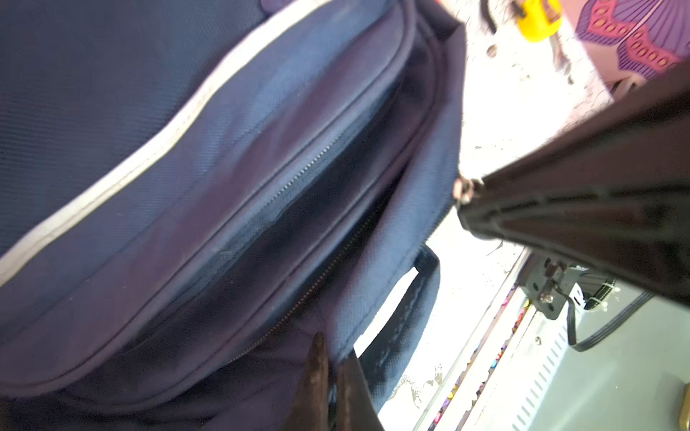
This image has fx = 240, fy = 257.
Q1. Would you say the spot at pixel [583, 230] is behind the spot at pixel [580, 51], depth-wise, from the camera's view?
A1. No.

Q2. Compared with the spot at pixel [333, 359], is the spot at pixel [581, 389] farther from the camera?
A2. Yes.

Q3. What depth does the camera see the spot at pixel [358, 102] at?
A3. 8.4 centimetres.

Q4. What's the depth of the spot at pixel [426, 372] in this frame?
A4. 25.1 centimetres.

